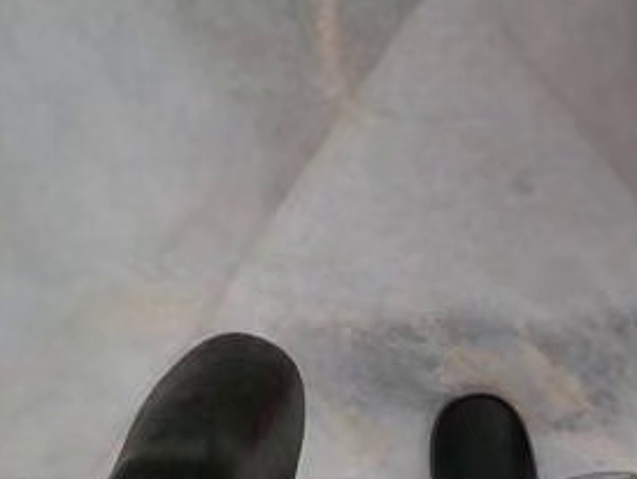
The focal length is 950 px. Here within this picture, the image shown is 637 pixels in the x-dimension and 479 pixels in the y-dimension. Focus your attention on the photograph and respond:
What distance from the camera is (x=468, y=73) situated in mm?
673

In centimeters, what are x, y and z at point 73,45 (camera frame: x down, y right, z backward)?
(-13.4, -17.1, -71.7)

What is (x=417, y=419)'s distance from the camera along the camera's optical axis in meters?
0.644

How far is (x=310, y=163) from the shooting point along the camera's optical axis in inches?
26.76

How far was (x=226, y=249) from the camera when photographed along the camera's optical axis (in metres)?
0.680

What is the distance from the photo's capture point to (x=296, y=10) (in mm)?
696

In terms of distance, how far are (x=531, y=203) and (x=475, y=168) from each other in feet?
0.150

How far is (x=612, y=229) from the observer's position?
64.4 centimetres

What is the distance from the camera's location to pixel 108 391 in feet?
2.230

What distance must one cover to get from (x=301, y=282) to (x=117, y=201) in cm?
14.3

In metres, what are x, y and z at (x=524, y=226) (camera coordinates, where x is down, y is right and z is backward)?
(-0.009, 0.142, -0.652)

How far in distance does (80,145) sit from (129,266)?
9.3cm

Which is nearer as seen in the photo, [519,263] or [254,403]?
[254,403]

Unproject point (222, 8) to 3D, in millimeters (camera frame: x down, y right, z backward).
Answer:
(-160, -66, -704)

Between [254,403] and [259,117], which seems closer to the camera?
[254,403]

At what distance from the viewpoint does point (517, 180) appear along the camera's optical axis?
2.158 ft

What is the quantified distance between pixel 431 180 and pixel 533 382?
0.517 feet

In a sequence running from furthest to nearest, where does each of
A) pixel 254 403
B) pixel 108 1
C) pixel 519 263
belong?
pixel 108 1 → pixel 519 263 → pixel 254 403

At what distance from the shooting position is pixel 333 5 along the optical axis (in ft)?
2.273

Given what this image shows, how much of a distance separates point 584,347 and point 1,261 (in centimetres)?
41.5

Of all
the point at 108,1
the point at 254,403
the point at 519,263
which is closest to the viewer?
the point at 254,403

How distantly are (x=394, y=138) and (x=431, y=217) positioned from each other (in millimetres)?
61
